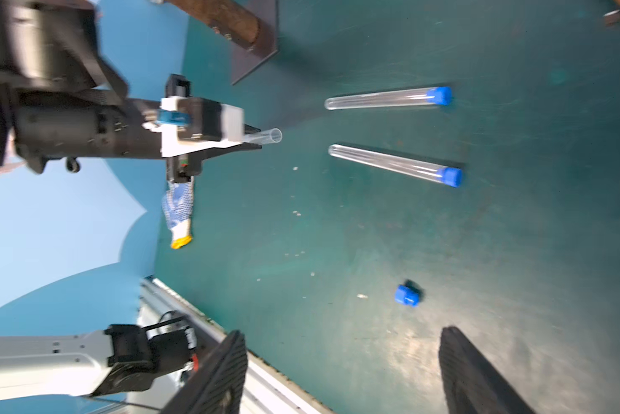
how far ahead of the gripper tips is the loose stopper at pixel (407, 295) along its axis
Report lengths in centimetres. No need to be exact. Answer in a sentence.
The along-axis distance from the fingertips to the loose stopper at pixel (407, 295) works out to 14 centimetres.

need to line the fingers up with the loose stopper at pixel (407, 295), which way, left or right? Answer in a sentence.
The loose stopper at pixel (407, 295) lies to the gripper's right.

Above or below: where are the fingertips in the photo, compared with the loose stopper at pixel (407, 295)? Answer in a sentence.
The fingertips appear below the loose stopper at pixel (407, 295) in the photo.

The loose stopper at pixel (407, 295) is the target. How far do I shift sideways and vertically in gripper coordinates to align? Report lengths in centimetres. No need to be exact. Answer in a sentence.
To line the gripper up with the loose stopper at pixel (407, 295) in its own frame, it should move 7 centimetres right and 12 centimetres down.

